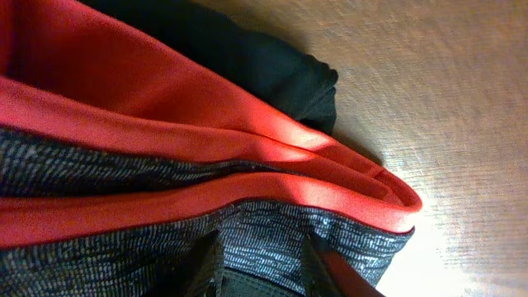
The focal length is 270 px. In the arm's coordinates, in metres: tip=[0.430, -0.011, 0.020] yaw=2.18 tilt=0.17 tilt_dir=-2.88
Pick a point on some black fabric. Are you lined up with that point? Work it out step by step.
Black fabric: pixel (281, 74)
Spot straight below the gripper: (259, 221)
Gap right in the image ≈ 0.008 m
Gap up in the image ≈ 0.059 m
Image right, in the arm's axes = (cos(yaw), sin(yaw)) = (cos(2.18), sin(2.18)) = (-0.572, 0.820)
Image up, in the arm's axes = (-sin(yaw), cos(yaw)) = (-0.820, -0.572)
Move = gap right · image right + gap up · image up = 0.008 · (-0.572, 0.820) + 0.059 · (-0.820, -0.572) = (-0.053, -0.027) m
New position = tip + move = (0.430, -0.011) + (-0.053, -0.027) = (0.377, -0.038) m
Distance to move = √((-0.053)² + (-0.027)²) = 0.059 m
Lined up (within 0.02 m)? 0.059 ≥ 0.02, so no
